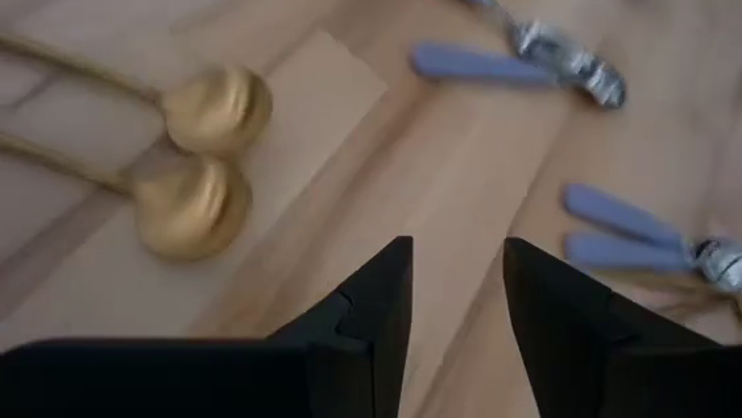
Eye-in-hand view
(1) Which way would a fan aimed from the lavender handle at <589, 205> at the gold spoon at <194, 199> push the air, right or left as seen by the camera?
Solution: left
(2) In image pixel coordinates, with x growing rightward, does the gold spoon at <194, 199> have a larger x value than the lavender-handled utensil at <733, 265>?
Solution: no
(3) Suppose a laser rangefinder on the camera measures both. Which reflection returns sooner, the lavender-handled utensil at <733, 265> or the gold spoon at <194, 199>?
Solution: the gold spoon
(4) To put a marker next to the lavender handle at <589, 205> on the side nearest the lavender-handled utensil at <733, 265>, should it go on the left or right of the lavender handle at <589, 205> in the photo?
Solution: right
